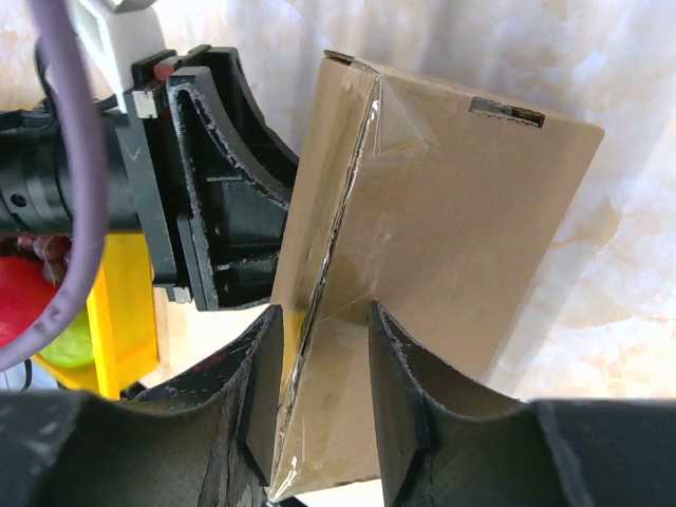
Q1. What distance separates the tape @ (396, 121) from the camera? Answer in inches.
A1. 4.8 inches

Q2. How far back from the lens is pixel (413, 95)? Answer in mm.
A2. 120 millimeters

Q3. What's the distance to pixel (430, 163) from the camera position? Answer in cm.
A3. 13.1 centimeters

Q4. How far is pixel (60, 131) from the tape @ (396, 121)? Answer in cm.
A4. 14.0 centimeters

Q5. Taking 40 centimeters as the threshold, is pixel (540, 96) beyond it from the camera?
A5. no

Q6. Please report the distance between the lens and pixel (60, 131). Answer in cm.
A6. 16.9 centimeters

